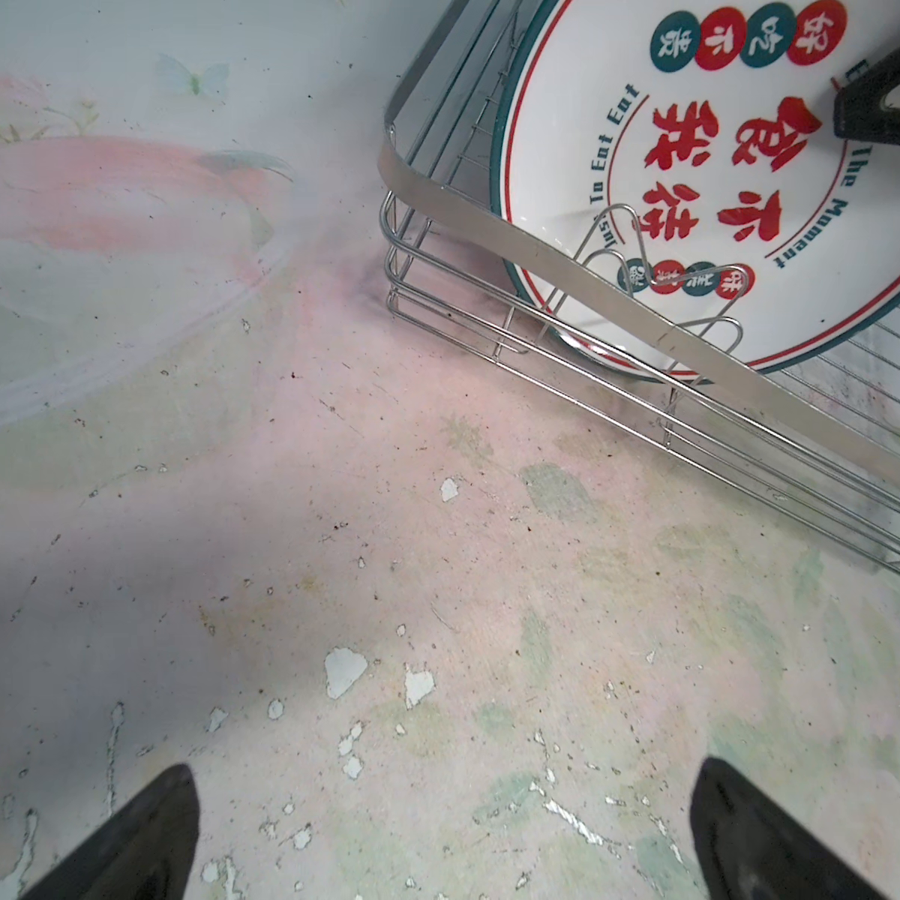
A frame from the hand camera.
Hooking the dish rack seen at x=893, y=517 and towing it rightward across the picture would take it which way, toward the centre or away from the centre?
away from the centre
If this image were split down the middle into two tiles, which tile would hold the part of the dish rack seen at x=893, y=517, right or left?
right
